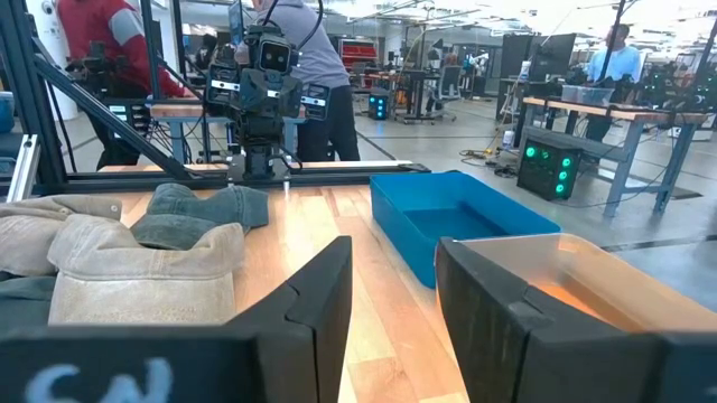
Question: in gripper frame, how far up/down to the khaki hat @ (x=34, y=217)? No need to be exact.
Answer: Down 4 inches.

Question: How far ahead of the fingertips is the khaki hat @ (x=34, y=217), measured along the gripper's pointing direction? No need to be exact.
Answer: 10 inches.

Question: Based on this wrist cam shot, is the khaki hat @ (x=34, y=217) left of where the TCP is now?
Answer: Yes.

